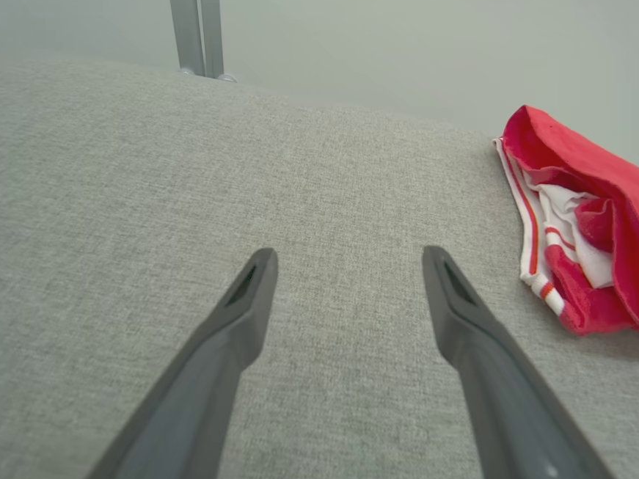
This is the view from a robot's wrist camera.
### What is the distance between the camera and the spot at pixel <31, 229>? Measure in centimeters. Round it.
~16 centimeters

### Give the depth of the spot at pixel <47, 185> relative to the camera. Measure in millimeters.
~180 millimeters

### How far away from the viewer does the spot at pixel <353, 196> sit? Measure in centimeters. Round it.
~21 centimeters

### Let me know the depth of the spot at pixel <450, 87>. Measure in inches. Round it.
~23 inches

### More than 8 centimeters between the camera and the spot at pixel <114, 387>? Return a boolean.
true

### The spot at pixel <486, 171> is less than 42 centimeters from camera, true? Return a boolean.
true

